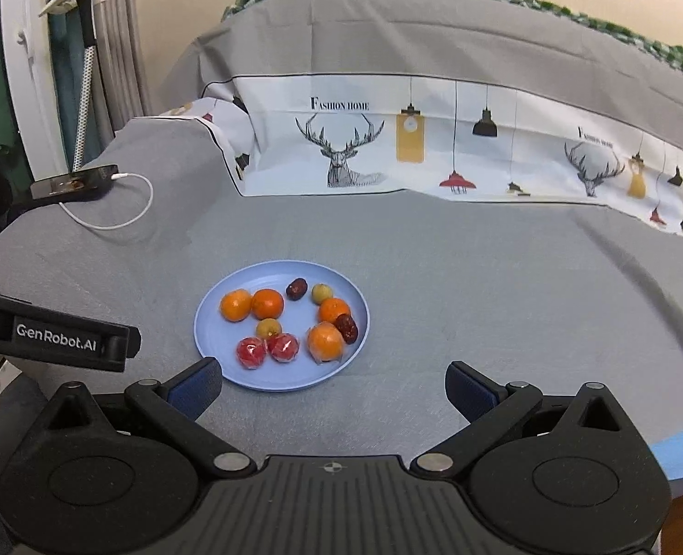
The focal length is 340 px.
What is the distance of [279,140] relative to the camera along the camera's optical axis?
695 mm

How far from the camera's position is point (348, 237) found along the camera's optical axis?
1.785ft

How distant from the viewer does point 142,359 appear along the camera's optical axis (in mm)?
315

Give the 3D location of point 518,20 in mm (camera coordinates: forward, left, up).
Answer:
(533, -399, 575)

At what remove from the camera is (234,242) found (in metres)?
0.523

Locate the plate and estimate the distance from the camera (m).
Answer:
(287, 380), 0.340 m

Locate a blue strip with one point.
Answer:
(679, 451)

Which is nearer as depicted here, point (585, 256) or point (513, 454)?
point (513, 454)

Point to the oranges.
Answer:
(267, 303)

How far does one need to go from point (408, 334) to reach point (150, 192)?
377 millimetres

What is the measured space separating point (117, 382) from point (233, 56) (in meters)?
0.702

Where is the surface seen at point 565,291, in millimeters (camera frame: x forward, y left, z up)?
(443, -338, -20)

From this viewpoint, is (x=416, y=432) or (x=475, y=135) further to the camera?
(x=475, y=135)

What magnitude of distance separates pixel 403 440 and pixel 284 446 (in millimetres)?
111

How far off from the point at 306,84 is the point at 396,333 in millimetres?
573

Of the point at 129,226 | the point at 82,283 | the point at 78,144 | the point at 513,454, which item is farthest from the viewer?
the point at 78,144

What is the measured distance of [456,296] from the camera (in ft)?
1.447

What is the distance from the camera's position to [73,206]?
324 millimetres

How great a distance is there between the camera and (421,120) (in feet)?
2.217

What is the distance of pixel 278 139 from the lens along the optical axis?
0.695 m
